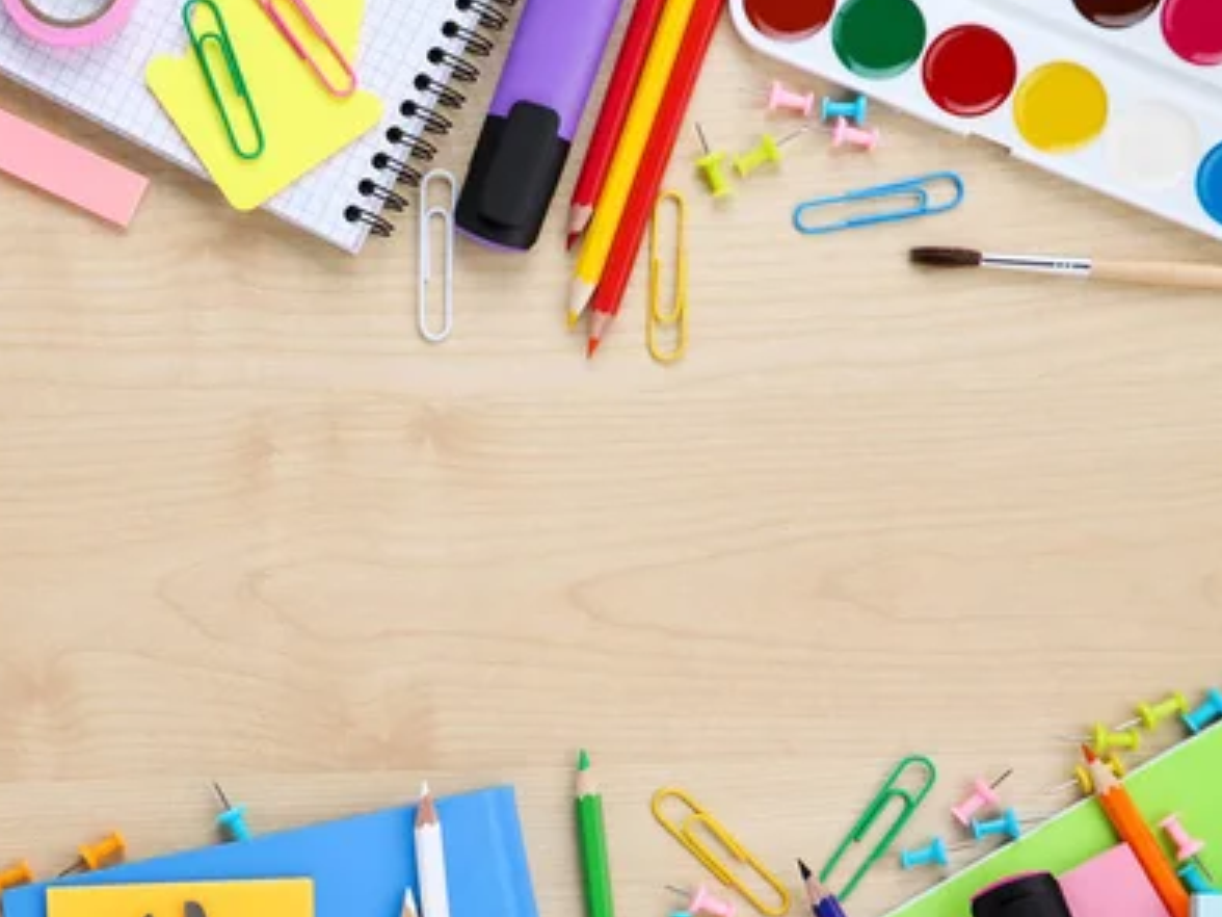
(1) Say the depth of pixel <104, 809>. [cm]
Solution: That's 94.2 centimetres.
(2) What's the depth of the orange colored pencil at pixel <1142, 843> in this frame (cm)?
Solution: Close to 93.6 centimetres.
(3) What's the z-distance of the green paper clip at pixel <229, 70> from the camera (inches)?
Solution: About 37.0 inches.
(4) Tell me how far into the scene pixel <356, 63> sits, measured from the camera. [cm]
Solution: 94.2 centimetres or so.
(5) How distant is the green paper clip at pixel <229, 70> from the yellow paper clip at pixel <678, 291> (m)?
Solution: Best guess: 0.145 metres.
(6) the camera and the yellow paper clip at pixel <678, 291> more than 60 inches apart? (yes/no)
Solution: no
